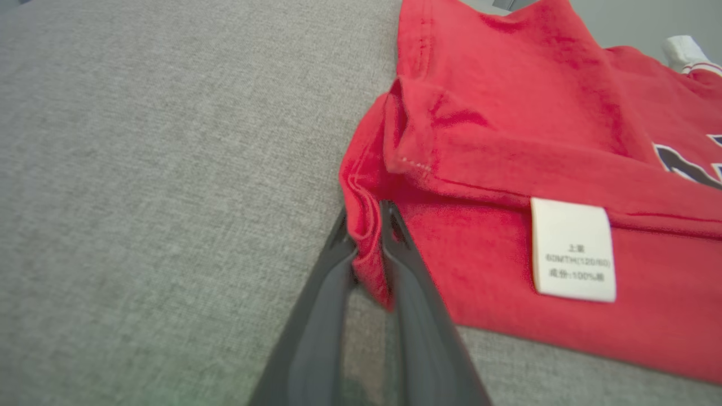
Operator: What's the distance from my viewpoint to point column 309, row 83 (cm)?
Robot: About 13.0 centimeters
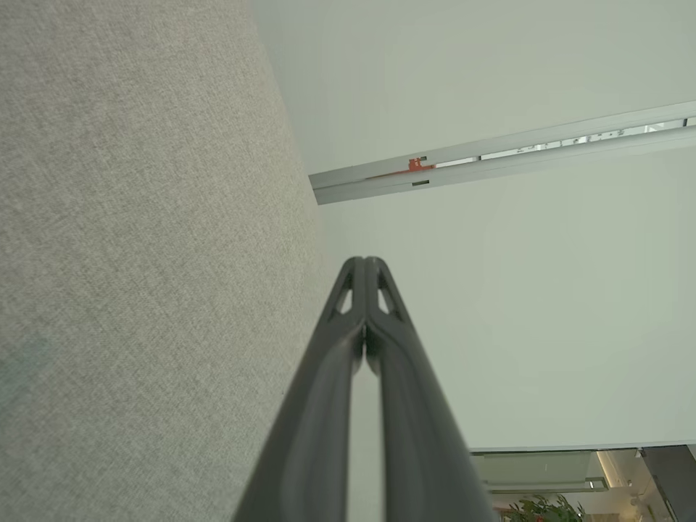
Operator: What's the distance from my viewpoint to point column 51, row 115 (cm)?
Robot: About 13.9 centimeters
